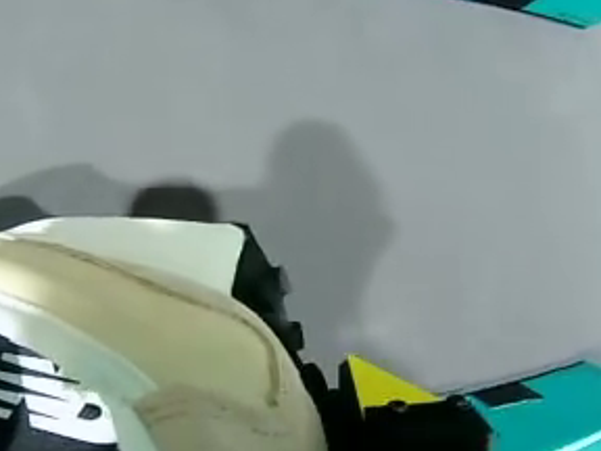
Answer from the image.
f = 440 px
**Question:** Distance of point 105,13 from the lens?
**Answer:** Point 105,13 sits about 325 millimetres away.

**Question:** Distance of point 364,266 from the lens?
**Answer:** Point 364,266 sits about 374 millimetres away.

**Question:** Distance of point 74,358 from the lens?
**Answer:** Point 74,358 sits about 70 millimetres away.

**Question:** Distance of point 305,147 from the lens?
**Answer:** Point 305,147 sits about 361 millimetres away.

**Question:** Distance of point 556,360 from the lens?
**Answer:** Point 556,360 sits about 420 millimetres away.

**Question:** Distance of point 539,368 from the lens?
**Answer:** Point 539,368 sits about 416 millimetres away.

